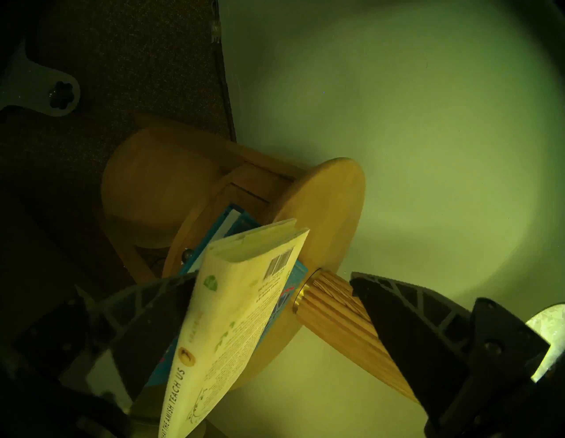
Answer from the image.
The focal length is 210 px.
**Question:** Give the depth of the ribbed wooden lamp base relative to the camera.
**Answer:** 14 in

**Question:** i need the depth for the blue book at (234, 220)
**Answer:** 6 in

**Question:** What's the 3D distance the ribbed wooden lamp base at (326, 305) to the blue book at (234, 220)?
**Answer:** 11 in

